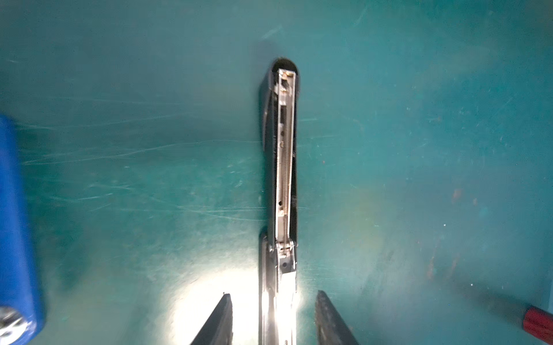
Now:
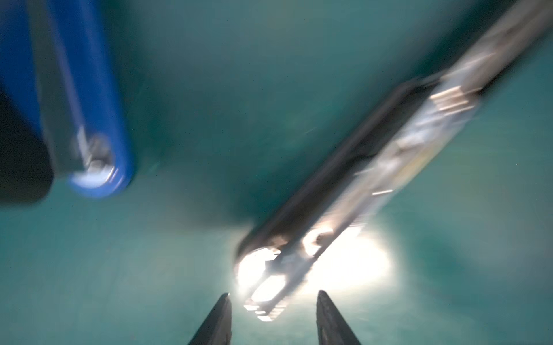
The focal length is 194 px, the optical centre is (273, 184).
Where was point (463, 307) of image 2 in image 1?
out of view
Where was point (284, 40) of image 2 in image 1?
[177, 224]
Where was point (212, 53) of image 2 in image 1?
[120, 234]
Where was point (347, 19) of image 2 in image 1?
[219, 212]
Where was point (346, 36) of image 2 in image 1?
[218, 220]
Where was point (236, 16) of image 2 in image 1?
[141, 211]
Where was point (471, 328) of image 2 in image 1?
out of view
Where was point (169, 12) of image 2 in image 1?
[86, 210]
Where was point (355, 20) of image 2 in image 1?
[224, 212]
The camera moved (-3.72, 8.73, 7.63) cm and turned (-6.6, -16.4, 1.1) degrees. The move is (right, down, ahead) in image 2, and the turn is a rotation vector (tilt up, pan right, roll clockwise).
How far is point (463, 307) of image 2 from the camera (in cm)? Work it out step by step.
In image 1: out of view, so can't triangulate
Depth ≈ 14.7 cm
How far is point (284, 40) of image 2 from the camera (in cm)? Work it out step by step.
In image 1: (177, 224)
Lens distortion: small, but non-square pixels can throw off triangulation
Depth ≈ 10.7 cm
